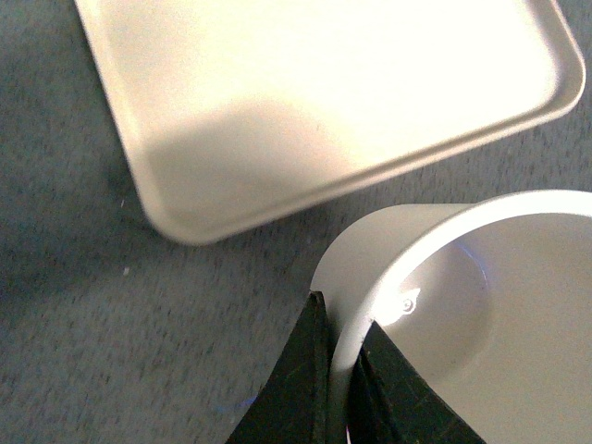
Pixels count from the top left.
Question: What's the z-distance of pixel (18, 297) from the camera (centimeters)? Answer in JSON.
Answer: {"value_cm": 20.3}

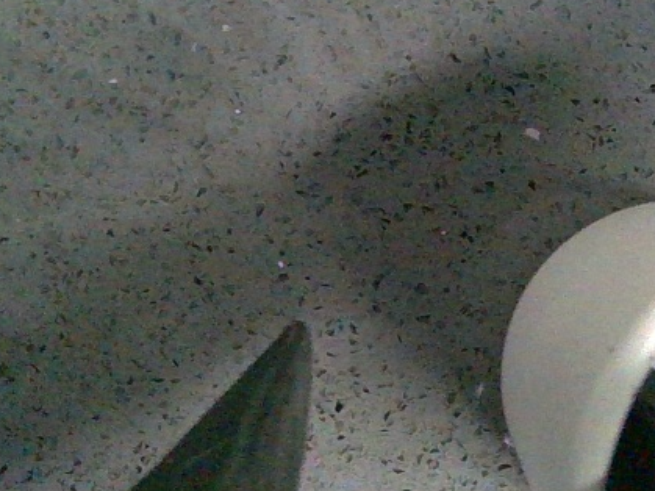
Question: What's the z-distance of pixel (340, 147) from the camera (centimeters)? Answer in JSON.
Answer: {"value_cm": 15.3}

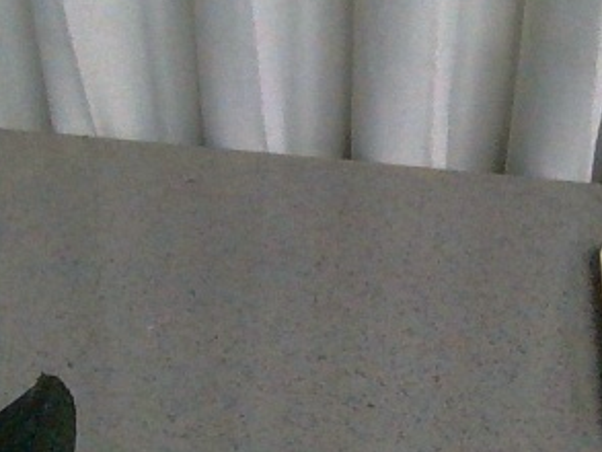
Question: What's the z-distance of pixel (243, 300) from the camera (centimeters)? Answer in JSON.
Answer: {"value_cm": 53.0}

